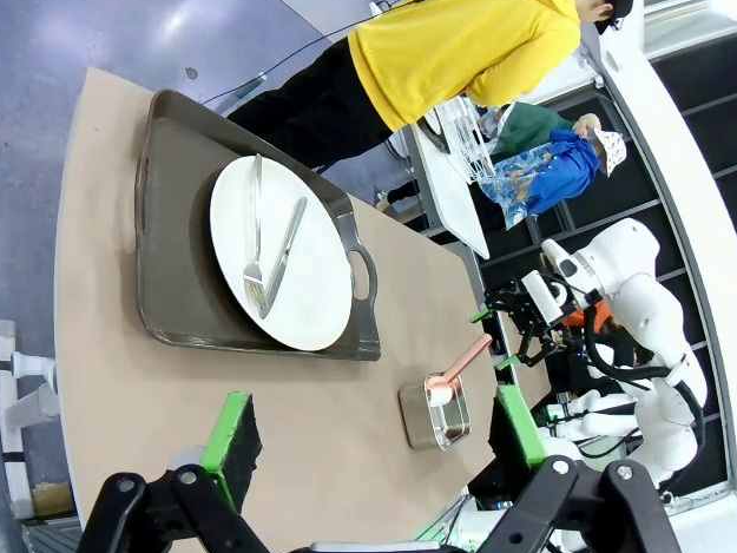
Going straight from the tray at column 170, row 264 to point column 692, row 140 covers 185 inches.
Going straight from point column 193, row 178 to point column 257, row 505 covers 14 inches.
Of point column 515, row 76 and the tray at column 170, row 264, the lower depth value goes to the tray at column 170, row 264.
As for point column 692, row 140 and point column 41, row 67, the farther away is point column 692, row 140.
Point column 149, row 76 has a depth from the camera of 61 inches.
